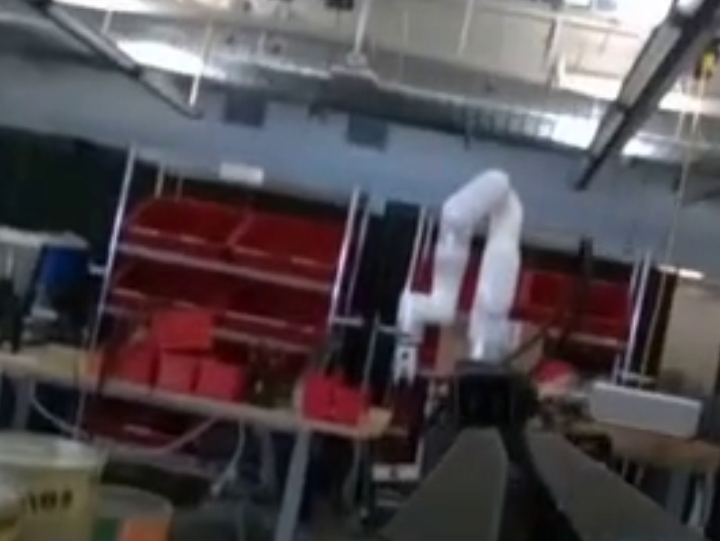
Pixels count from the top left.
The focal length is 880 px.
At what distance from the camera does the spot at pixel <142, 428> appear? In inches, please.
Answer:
149.5 inches.
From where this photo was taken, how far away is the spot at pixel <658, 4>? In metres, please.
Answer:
3.045 metres.
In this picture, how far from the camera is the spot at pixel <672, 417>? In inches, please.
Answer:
83.8 inches.
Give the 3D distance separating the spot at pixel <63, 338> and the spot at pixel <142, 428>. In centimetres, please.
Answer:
53.1 centimetres.
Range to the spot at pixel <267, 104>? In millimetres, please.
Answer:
4516 millimetres.
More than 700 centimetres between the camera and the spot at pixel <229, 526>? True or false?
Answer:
False.
